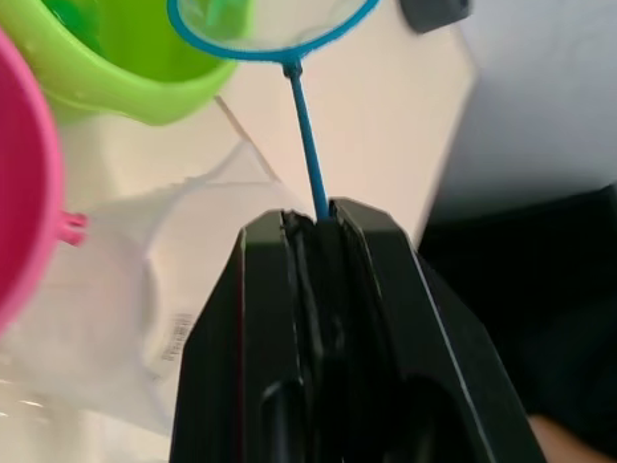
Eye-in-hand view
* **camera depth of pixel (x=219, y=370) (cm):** 6.0
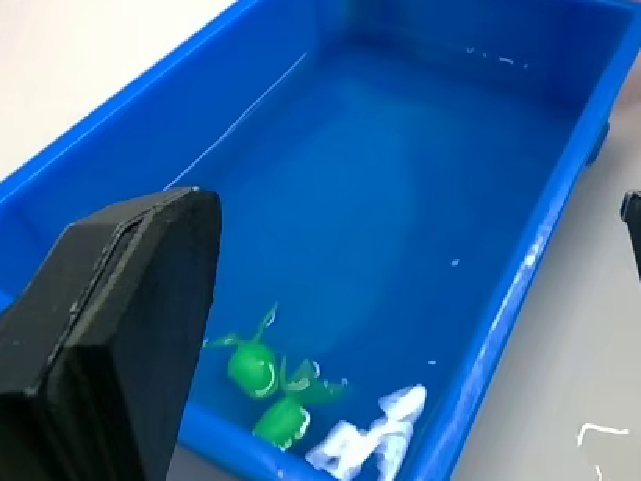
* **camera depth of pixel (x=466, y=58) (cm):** 35.6
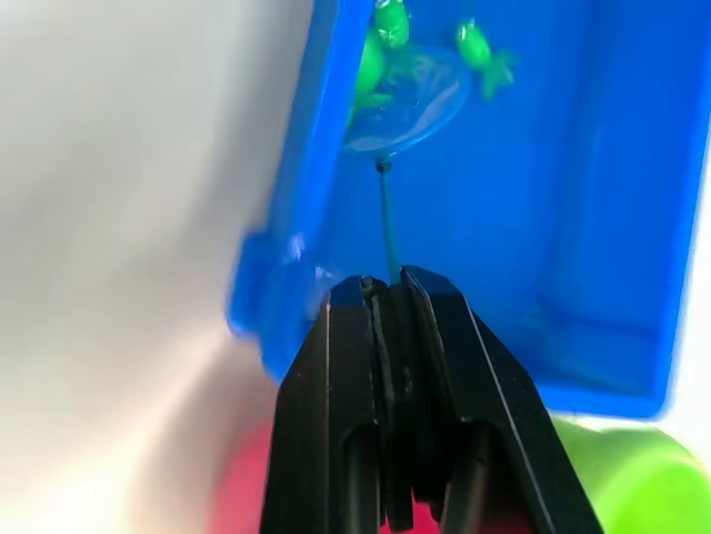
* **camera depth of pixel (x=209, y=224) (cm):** 16.5
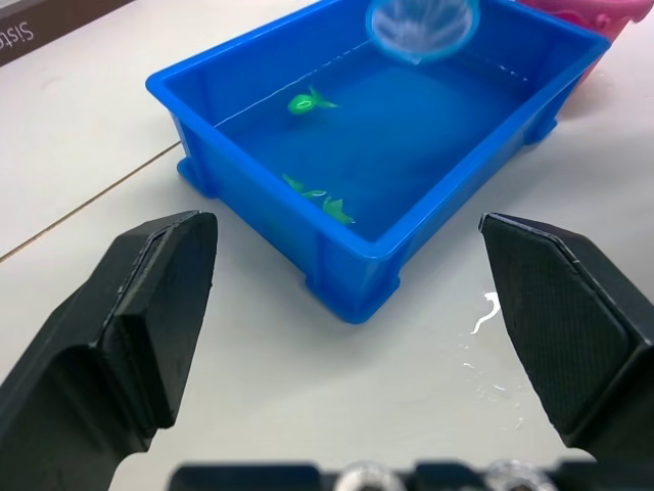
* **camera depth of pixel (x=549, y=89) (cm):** 24.8
